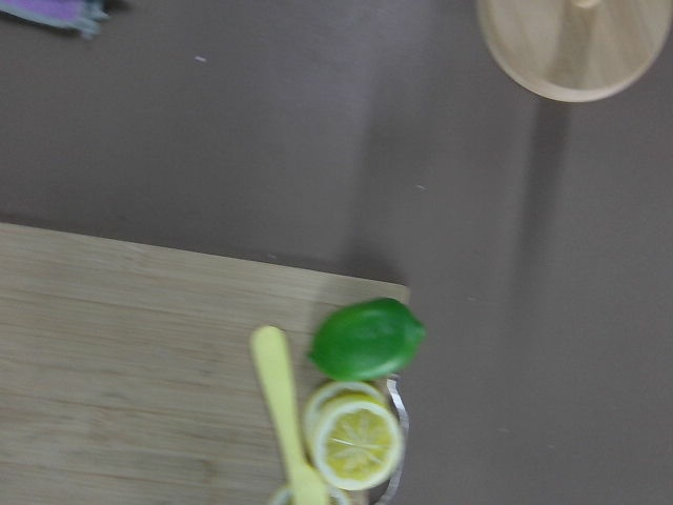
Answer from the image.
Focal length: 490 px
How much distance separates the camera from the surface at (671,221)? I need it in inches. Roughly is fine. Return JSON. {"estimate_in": 15}
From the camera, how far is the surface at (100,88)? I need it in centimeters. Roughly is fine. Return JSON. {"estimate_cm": 33}
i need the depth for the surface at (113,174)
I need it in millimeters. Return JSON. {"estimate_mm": 334}
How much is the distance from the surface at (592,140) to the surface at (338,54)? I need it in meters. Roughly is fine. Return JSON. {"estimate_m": 0.20}
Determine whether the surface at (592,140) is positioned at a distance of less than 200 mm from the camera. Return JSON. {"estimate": false}
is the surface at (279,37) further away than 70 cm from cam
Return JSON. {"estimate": false}
